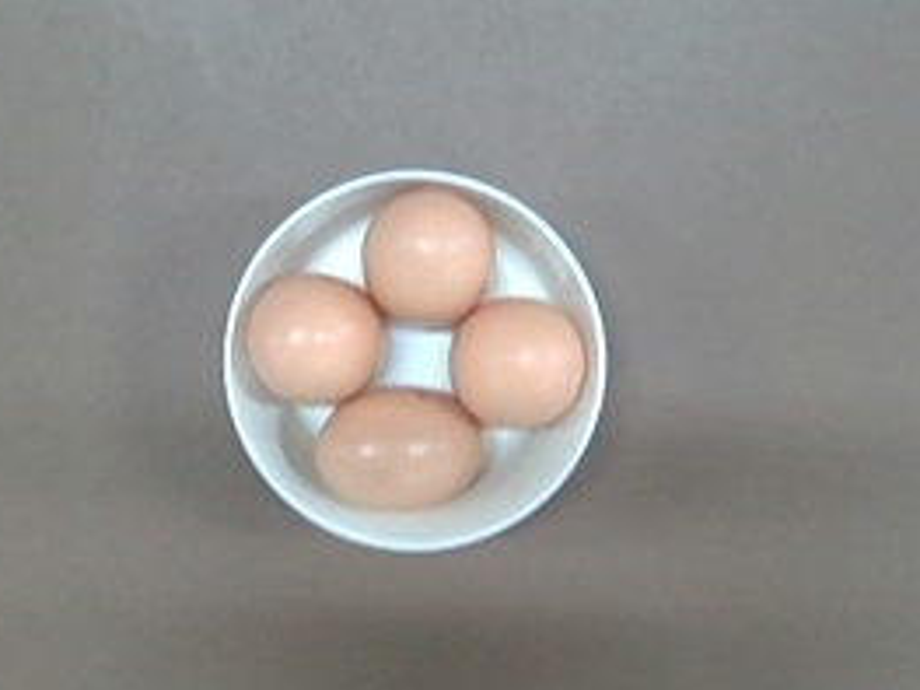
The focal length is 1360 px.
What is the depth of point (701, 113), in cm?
45.5
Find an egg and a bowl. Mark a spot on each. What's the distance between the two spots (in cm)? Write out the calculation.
Egg: pixel (400, 450), depth: about 43.1 cm
Bowl: pixel (320, 239), depth: about 44.2 cm
Difference across the image: about 7.3 cm
Depth difference = 44.2 - 43.1 = 1.1 cm
Distance = sqrt(difference across the image^2 + depth difference^2) = sqrt(7.3^2 + 1.1^2) = 7.4 cm
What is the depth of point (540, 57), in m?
0.455
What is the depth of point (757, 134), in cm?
45.5
